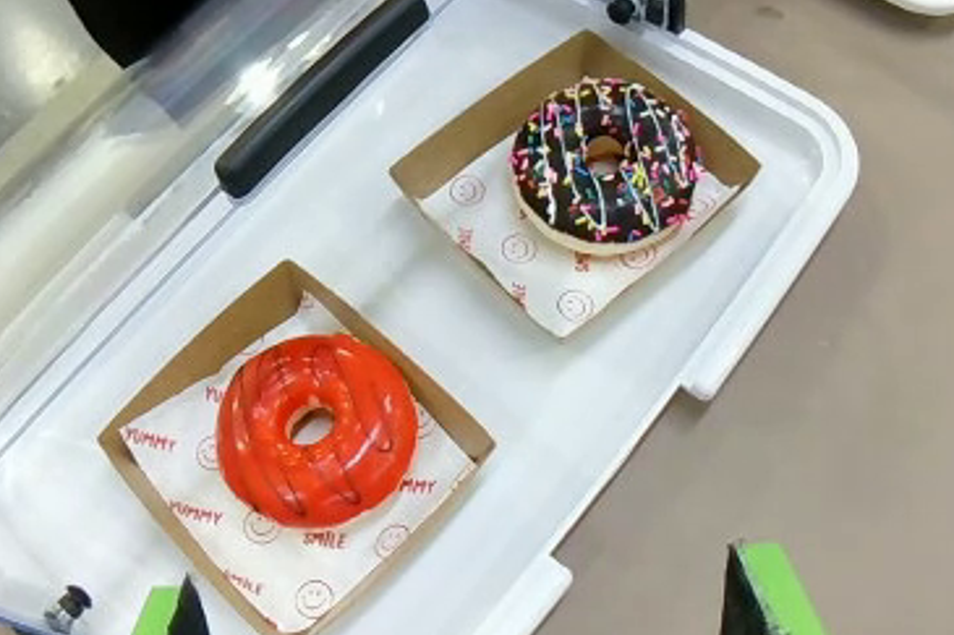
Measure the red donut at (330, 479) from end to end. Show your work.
Real size ≈ 9.0 cm
Endpoints: (218, 431), (416, 431)
Size in pixels = 416 − 218 = 198 px
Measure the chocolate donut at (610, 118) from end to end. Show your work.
Real size ≈ 9.3 cm
Endpoints: (531, 112), (683, 218)
Size in pixels = √((683 − 531)² + (218 − 112)²) = 185 px
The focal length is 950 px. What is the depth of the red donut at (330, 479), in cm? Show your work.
Depth = focal length × real size / size in pixels = 950 × 9.0 / 198 = 43.2 cm
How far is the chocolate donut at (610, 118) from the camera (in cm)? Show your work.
Depth = focal length × real size / size in pixels = 950 × 9.3 / 185 = 47.8 cm
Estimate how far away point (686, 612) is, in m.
0.396
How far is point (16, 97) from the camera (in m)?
1.769
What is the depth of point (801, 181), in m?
0.468
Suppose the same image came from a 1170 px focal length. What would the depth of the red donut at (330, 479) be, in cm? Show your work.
Depth = focal length × real size / size in pixels = 1170 × 9.0 / 198 = 53.2 cm
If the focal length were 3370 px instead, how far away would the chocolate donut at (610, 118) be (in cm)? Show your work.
Depth = focal length × real size / size in pixels = 3370 × 9.3 / 185 = 169.4 cm
